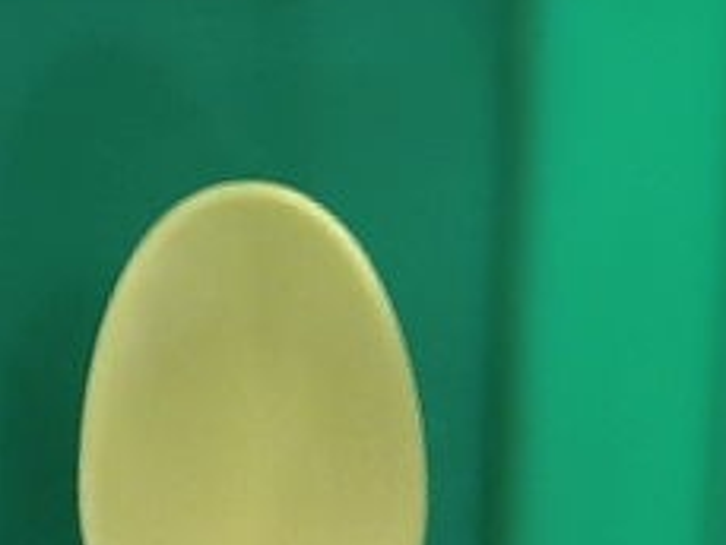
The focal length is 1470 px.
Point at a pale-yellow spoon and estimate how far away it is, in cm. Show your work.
Pixel: (255, 473)
Edge pixels: (80, 503), (423, 503)
Apparent span = 423 − 80 = 343 px
Actual span ≈ 3.5 cm
Depth = focal length × actual span / apparent span = 1470 × 3.5 / 343 = 15.0 cm
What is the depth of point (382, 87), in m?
0.17
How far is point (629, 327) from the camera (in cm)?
16.0
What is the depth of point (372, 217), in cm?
16.7
